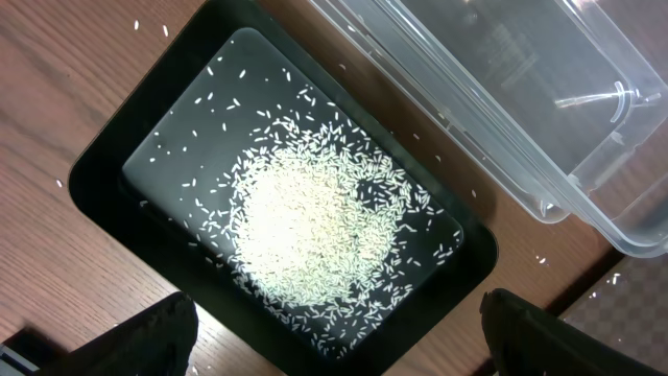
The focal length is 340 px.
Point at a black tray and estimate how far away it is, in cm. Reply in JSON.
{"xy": [105, 197], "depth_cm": 25.9}
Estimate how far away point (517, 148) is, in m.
0.182
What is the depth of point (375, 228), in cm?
28.1
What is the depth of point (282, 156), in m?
0.268
